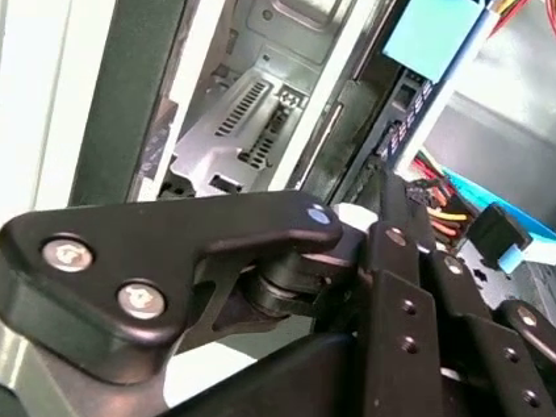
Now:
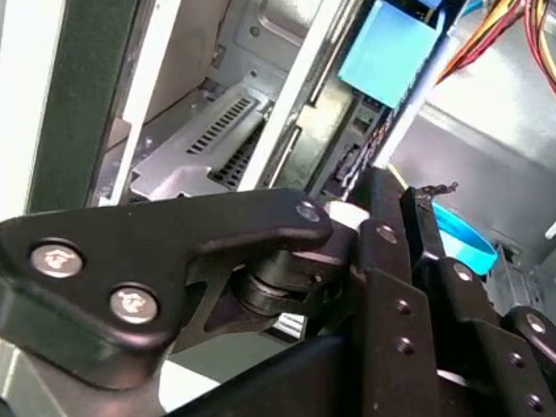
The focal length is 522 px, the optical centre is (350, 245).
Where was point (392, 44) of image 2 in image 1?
[436, 18]
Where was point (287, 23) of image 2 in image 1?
[299, 5]
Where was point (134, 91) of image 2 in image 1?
[182, 71]
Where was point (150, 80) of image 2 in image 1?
[199, 59]
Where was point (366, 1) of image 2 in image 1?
out of view
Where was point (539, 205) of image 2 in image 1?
[549, 182]
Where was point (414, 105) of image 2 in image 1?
[453, 81]
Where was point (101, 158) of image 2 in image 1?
[149, 138]
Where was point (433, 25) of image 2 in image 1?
[475, 0]
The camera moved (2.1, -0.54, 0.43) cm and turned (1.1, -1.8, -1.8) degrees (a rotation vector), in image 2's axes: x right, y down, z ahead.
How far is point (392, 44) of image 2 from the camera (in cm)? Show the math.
Same point in image 1: (436, 18)
Lens distortion: small
Without the rotation = (436, 18) rotated by (-1.1, 1.8, 1.8) degrees = (459, 32)
Disparity in x = 459 - 392 = 67 px
Pixels from centre = 459 - 350 = 109 px
Depth = (focal length × move right - pixels from centre × move ahead) / disparity = (522 × 2.1 - 109 × 0.43) / 67 = (1096.2 - 46.87) / 67 = 1049.33 / 67 = 15.7 cm
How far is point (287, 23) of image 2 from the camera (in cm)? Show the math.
Same point in image 1: (299, 5)
Lens distortion: small
Without the rotation = (299, 5) rotated by (-1.1, 1.8, 1.8) degrees = (323, 16)
Disparity in x = 323 - 287 = 36 px
Pixels from centre = 323 - 350 = -27 px
Depth = (focal length × move right - pixels from centre × move ahead) / disparity = (522 × 2.1 - (-27) × 0.43) / 36 = (1096.2 - (-11.61)) / 36 = 1107.81 / 36 = 30.8 cm
